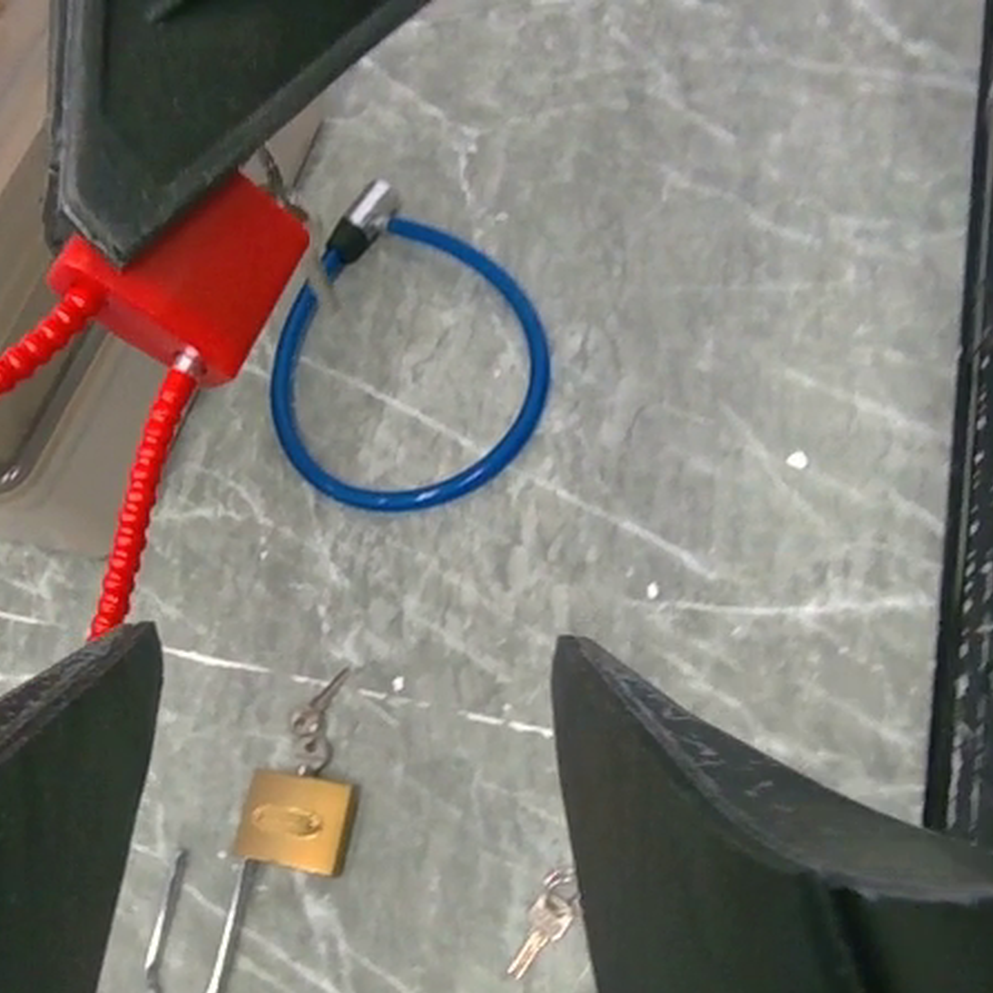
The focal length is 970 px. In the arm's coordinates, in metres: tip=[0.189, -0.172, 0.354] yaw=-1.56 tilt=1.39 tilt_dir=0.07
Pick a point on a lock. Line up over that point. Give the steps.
Lock: at (297, 811)
Where the gripper would land: (611, 924)
Gap right in the image ≈ -0.150 m
Gap up in the image ≈ 0.056 m
Image right, in the arm's axes = (cos(yaw), sin(yaw)) = (cos(-1.56), sin(-1.56)) = (0.011, -1.000)
Image up, in the arm's axes = (-sin(yaw), cos(yaw)) = (1.000, 0.011)
Move = gap right * image right + gap up * image up = -0.150 * (0.011, -1.000) + 0.056 * (1.000, 0.011) = (0.054, 0.151) m
Goal = tip + move = (0.189, -0.172) + (0.054, 0.151) = (0.243, -0.021) m
Distance to move = sqrt(0.054^2 + 0.151^2) = 0.160 m
Already lined up (within 0.02 m)? 0.160 >= 0.02, so no
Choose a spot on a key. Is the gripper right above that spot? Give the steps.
Key: at (553, 911)
Where the gripper would land: (611, 924)
Gap right in the image ≈ -0.026 m
Gap up in the image ≈ 0.006 m
Image right, in the arm's axes = (cos(yaw), sin(yaw)) = (cos(-1.56), sin(-1.56)) = (0.011, -1.000)
Image up, in the arm's axes = (-sin(yaw), cos(yaw)) = (1.000, 0.011)
Move = gap right * image right + gap up * image up = -0.026 * (0.011, -1.000) + 0.006 * (1.000, 0.011) = (0.006, 0.026) m
Goal = tip + move = (0.189, -0.172) + (0.006, 0.026) = (0.195, -0.146) m
Distance to move = sqrt(0.006^2 + 0.026^2) = 0.027 m
Lined up (within 0.02 m)? 0.027 >= 0.02, so no
